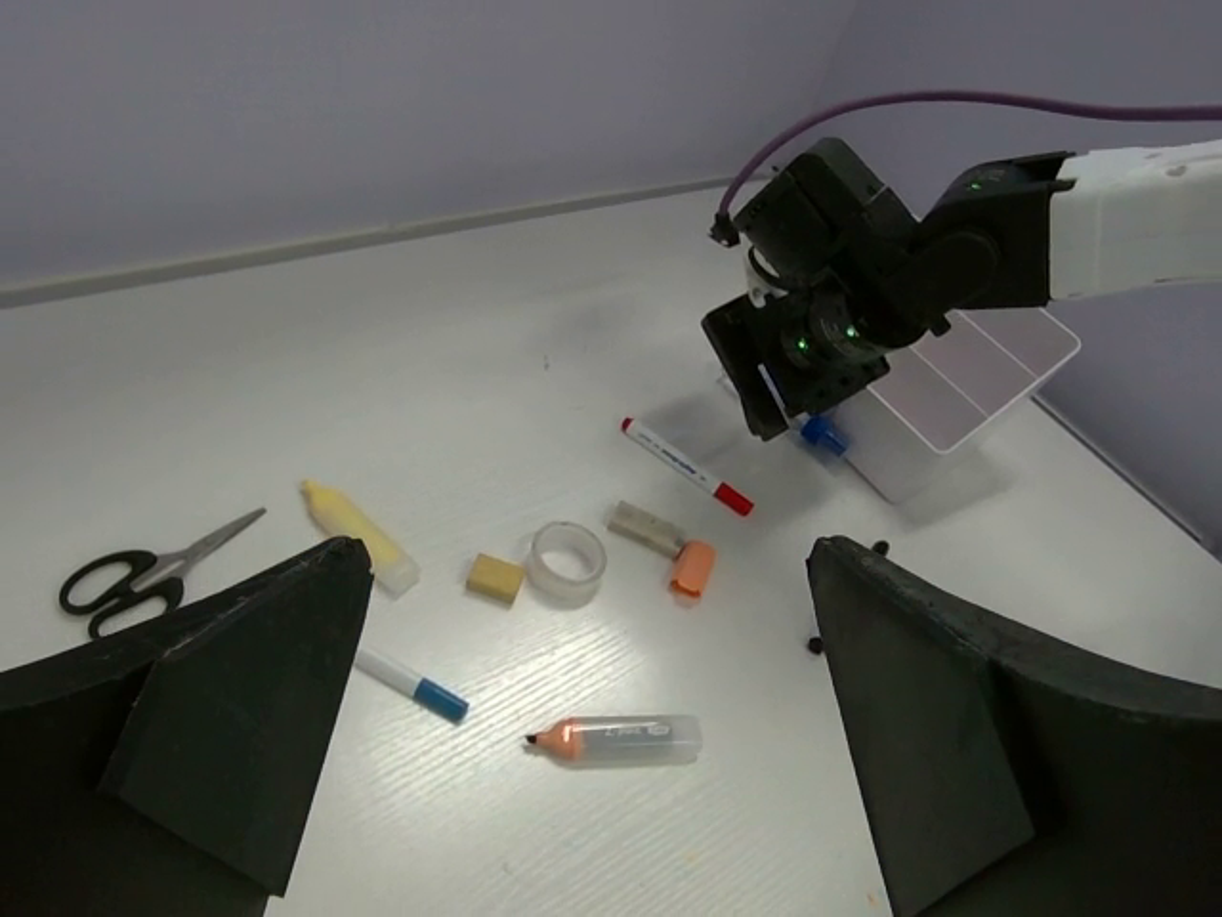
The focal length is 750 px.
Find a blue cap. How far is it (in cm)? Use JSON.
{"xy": [430, 696], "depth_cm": 41.8}
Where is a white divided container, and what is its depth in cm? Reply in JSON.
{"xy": [948, 390], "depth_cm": 58.5}
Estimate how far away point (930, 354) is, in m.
0.64
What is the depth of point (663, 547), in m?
0.52
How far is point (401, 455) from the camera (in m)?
0.53
